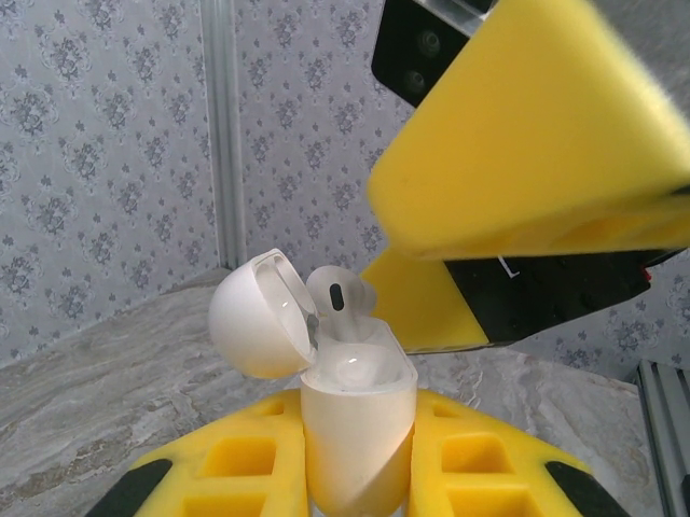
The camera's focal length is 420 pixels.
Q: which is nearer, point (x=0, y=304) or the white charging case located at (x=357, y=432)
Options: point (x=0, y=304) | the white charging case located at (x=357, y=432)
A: the white charging case located at (x=357, y=432)
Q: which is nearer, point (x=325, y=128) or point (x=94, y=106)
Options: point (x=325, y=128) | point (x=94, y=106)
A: point (x=94, y=106)
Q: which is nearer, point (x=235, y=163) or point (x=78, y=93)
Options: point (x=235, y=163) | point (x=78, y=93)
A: point (x=78, y=93)
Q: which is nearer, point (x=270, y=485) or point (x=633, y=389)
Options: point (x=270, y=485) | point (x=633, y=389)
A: point (x=270, y=485)
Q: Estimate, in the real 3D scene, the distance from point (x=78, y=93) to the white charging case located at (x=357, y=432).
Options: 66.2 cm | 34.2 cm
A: 66.2 cm
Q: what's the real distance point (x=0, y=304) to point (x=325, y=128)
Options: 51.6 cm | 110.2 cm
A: 51.6 cm
